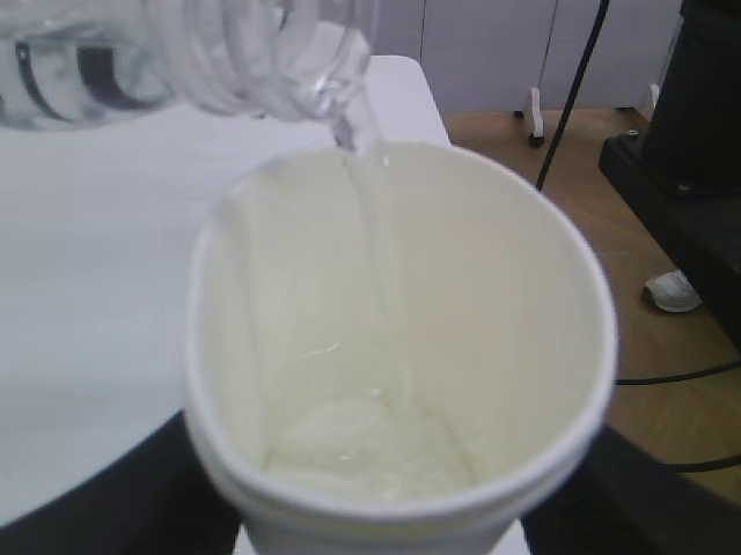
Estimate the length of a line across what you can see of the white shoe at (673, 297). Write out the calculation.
Physical span ~ 10.2 cm
Opposite edges: (662, 275), (681, 312)
Span in pixels = sqrt((681 - 662)**2 + (312 - 275)**2) = 42 px
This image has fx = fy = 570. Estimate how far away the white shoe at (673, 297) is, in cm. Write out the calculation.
Distance = focal length * physical span / span in pixels = 570 * 10.2 / 42 = 138.4 cm
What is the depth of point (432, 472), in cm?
13.3
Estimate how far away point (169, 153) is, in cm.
46.0
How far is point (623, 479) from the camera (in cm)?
7.7
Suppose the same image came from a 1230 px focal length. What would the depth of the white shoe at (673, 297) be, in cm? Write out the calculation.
Distance = focal length * physical span / span in pixels = 1230 * 10.2 / 42 = 298.7 cm
